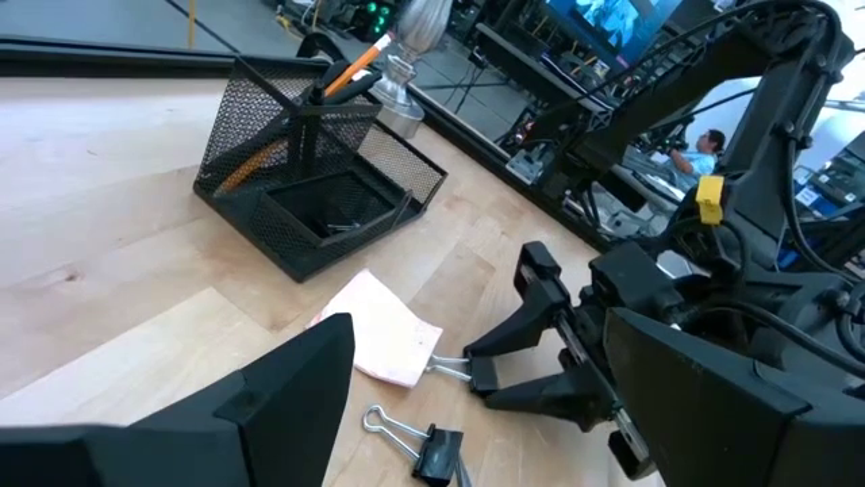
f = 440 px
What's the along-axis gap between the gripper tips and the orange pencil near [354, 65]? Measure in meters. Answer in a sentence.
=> Moving straight along its axis, the tool tip reaches the level of the orange pencil near [354, 65] after 0.261 m.
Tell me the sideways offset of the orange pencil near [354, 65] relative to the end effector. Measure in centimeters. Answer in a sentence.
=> Lining my fingers up with the orange pencil near [354, 65] takes a sideways move of 7.2 cm left.
